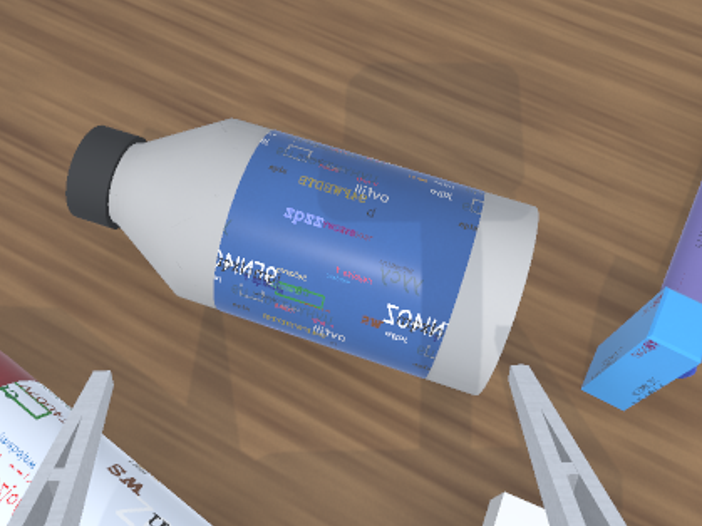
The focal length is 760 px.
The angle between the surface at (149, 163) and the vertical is 59 degrees.
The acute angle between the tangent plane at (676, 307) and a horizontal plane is 0 degrees.
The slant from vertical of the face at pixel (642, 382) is 0 degrees.
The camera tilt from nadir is 25 degrees.
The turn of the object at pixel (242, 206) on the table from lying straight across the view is 18 degrees.
